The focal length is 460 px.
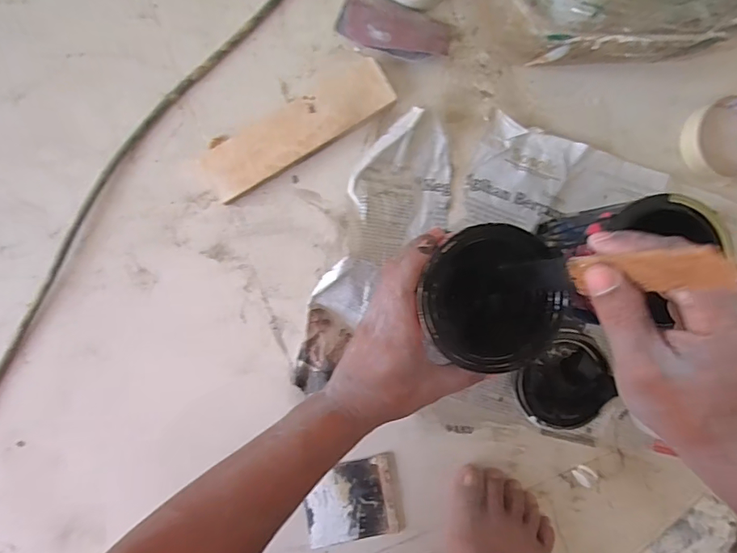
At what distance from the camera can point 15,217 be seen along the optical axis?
42.1 centimetres

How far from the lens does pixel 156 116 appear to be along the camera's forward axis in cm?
42.7

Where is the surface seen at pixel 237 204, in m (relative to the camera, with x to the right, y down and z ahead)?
(-0.124, -0.068, 0.441)

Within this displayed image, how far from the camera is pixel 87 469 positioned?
450 millimetres

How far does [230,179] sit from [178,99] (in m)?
0.090

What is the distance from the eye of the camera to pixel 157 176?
43.2 centimetres

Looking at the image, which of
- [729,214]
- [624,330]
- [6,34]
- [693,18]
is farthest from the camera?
[729,214]

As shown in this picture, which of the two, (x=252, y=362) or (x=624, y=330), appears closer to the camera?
(x=624, y=330)

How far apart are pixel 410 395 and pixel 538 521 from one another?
23.3 centimetres

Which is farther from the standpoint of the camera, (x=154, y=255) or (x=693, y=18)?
(x=154, y=255)

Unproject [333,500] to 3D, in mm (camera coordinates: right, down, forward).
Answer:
(-35, 220, 455)

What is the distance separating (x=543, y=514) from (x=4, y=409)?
532mm

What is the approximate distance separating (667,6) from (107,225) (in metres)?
0.479

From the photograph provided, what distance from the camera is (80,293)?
427mm

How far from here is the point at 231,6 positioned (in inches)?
17.10

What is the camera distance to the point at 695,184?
478mm

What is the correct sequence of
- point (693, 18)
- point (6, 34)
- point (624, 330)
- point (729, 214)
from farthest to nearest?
point (729, 214) > point (6, 34) > point (693, 18) > point (624, 330)

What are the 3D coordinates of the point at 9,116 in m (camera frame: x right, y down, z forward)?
(-0.323, -0.144, 0.417)

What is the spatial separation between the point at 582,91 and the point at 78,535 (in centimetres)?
66.1

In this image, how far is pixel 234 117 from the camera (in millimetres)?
436

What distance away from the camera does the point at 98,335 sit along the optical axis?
0.433 meters
